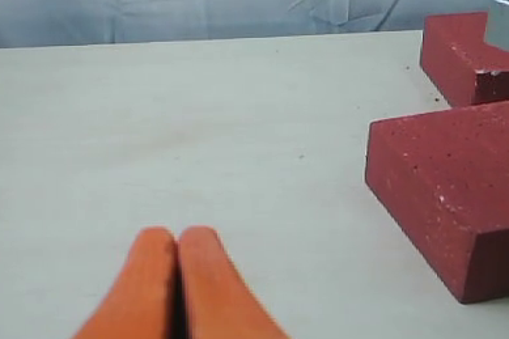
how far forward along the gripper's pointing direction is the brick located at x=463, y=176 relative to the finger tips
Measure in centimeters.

23.6 centimeters

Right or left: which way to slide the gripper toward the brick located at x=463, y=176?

right

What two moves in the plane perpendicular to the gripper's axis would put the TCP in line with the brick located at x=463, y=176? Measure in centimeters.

right 16.8 centimeters; down 9.7 centimeters

